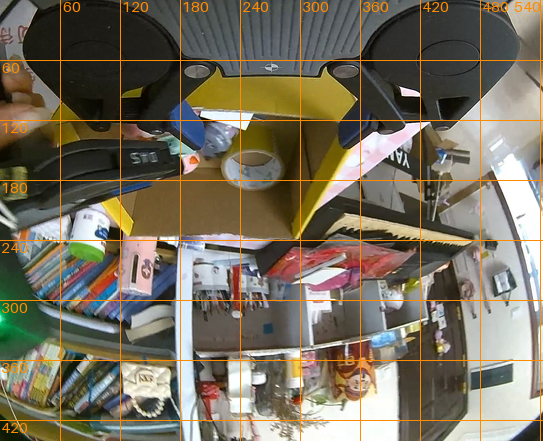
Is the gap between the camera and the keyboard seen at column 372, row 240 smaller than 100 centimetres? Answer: Yes.
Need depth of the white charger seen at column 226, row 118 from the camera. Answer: 24.5 centimetres.
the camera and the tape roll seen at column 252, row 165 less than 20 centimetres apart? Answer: No.
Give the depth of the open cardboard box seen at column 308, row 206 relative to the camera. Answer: 29.3 centimetres.
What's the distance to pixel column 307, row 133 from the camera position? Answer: 30.3 centimetres.
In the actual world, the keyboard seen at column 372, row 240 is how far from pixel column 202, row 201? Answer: 45.8 centimetres.
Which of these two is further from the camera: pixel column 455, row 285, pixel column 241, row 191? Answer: Pixel column 455, row 285.
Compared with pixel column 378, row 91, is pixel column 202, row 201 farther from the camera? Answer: Yes.
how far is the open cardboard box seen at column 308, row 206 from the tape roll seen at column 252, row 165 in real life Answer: 13.8 centimetres.
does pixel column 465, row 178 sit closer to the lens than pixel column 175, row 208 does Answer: No.
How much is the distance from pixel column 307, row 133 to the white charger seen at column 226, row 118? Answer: 10.7 centimetres.
